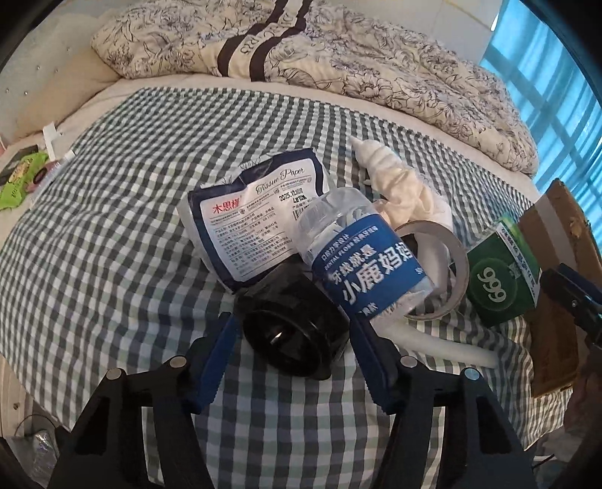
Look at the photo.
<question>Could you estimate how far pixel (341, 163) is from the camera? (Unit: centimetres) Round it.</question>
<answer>approximately 27 cm</answer>
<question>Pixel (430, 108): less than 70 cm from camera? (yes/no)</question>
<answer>yes</answer>
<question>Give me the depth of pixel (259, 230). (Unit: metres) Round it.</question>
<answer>approximately 0.17 m</answer>
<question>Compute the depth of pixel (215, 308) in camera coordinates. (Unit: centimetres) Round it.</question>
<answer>approximately 16 cm</answer>
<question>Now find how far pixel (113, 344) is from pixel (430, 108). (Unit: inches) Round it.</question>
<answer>approximately 27 in</answer>
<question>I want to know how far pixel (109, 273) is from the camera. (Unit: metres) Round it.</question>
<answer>approximately 0.16 m</answer>
